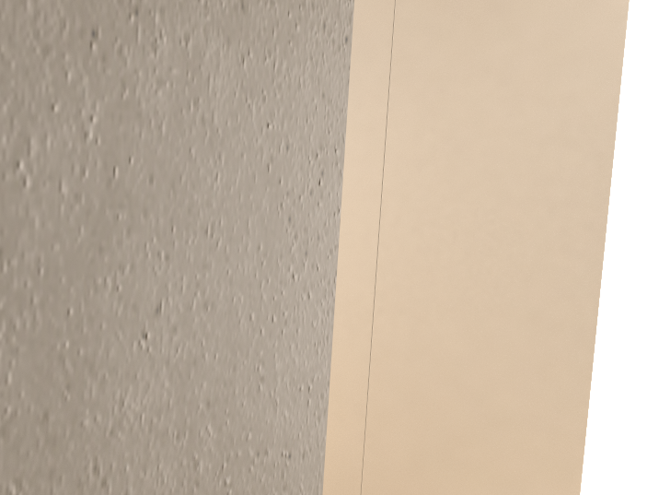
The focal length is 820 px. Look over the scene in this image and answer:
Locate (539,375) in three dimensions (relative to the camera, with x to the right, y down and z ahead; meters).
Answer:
(0.73, 0.44, 2.83)

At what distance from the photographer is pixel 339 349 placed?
314cm

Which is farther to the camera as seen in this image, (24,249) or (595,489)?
(595,489)

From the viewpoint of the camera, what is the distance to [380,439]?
3090 mm

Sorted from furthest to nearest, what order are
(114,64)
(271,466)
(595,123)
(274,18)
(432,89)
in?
(432,89) > (595,123) > (271,466) > (274,18) > (114,64)

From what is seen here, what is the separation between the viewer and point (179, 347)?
359mm

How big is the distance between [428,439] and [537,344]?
546mm

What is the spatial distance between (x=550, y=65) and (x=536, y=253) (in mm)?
628

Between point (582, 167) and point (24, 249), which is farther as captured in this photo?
point (582, 167)

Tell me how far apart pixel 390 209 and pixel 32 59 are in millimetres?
2777

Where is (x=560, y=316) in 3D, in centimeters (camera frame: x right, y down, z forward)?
(78, 23, 279)

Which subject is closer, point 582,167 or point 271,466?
point 271,466

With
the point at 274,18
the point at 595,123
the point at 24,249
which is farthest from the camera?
the point at 595,123

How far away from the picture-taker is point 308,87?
1.47ft

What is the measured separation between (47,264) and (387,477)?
9.69ft

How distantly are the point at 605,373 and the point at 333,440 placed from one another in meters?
1.07

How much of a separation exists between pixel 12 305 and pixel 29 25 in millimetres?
92

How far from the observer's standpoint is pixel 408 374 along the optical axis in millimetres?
3030

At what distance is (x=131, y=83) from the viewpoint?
1.03ft

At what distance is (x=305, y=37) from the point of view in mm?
441

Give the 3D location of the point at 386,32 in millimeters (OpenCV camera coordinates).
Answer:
(206, -782, 2998)

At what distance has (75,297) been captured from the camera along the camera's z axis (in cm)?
30

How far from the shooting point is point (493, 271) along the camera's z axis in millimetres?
2876
